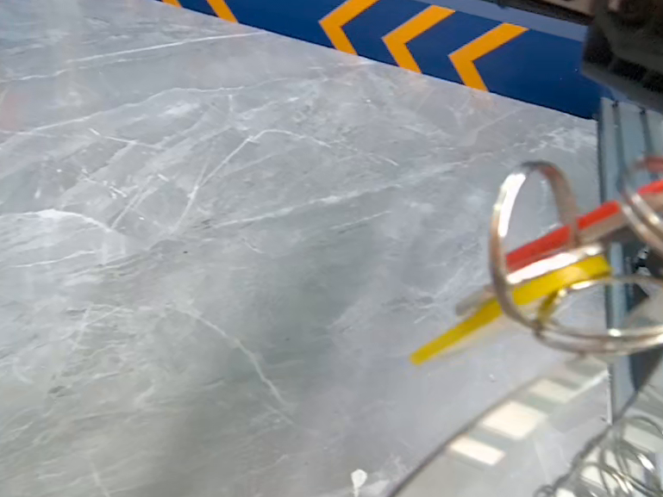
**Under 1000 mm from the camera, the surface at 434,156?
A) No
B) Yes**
B

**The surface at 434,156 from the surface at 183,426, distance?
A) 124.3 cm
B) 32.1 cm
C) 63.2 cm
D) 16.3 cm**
B

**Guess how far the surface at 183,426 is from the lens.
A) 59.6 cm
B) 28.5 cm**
B

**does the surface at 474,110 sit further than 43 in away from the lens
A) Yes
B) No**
B

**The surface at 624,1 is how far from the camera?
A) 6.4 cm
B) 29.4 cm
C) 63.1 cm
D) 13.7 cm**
D

